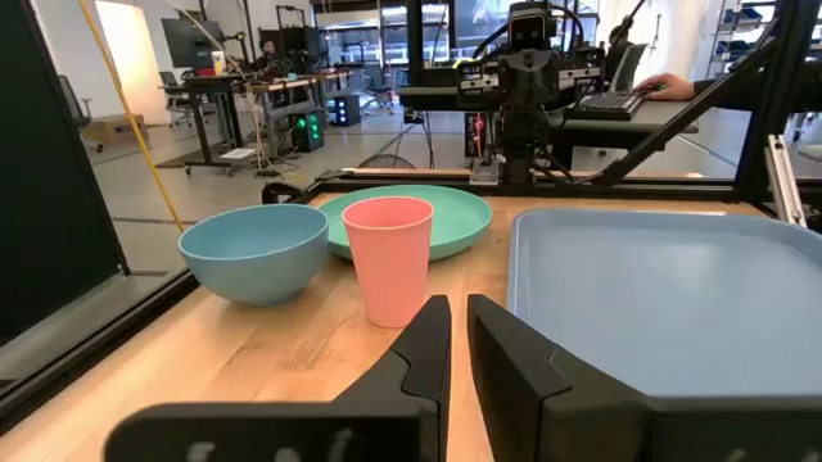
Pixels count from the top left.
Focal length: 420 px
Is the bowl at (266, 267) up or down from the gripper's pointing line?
down
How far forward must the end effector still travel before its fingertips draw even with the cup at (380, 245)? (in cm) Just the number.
22.1
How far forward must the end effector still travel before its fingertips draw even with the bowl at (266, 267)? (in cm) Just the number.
24.6
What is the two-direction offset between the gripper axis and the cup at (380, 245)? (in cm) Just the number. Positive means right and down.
-3.8, 6.9
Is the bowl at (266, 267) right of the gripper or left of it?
left
